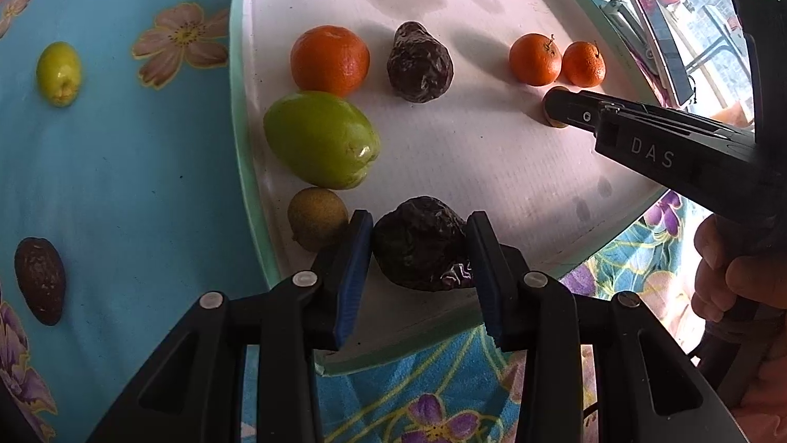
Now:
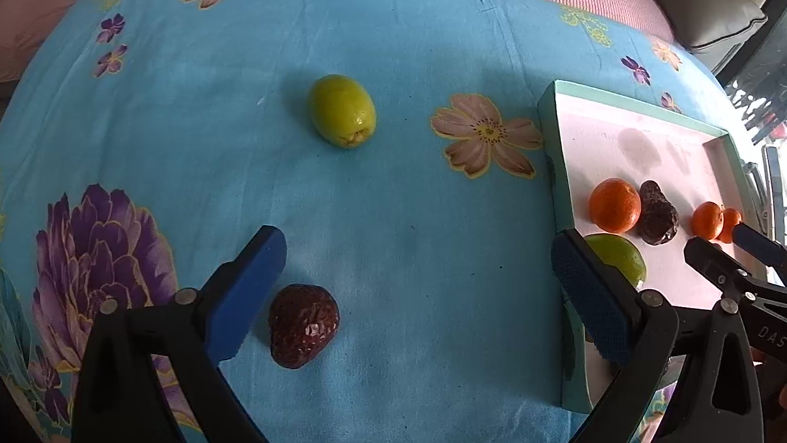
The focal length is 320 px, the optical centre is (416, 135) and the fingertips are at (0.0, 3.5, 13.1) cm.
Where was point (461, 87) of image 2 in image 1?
[169, 4]
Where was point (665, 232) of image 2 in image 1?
[422, 76]
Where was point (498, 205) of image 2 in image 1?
[183, 106]
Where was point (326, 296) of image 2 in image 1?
[42, 246]
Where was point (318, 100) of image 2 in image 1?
[37, 72]
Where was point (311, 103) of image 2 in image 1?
[38, 77]
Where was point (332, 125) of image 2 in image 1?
[46, 89]
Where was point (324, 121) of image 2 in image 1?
[43, 88]
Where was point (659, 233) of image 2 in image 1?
[412, 80]
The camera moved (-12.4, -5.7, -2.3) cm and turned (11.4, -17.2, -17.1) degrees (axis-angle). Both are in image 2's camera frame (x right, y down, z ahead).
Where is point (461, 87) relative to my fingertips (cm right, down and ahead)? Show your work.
In image 1: (169, 4)
Lens distortion: too large to triangulate
Depth ≈ 24.4 cm
Right of the camera = (x − centre x) × depth / focal length = (461 − 416) × 24.4 / 320 = 3.4 cm
Down from the camera = (y − centre y) × depth / focal length = (87 − 135) × 24.4 / 320 = -3.7 cm
From the fingertips = (right, down, depth) − fingertips = (3.4, -3.7, 24.4) − (0.0, 3.5, 13.1) = (3.4, -7.2, 11.3) cm
Would the fingertips close on that exact spot? no
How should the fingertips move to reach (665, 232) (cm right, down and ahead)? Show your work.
In image 1: (422, 76)
Lens distortion: too large to triangulate
Depth ≈ 16.6 cm
Right of the camera ≈ 17.5 cm
Down from the camera ≈ 6.8 cm
From the fingertips = (right, down, depth) − fingertips = (17.5, 6.8, 16.6) − (0.0, 3.5, 13.1) = (17.5, 3.3, 3.5) cm
Would the fingertips close on that exact spot? no
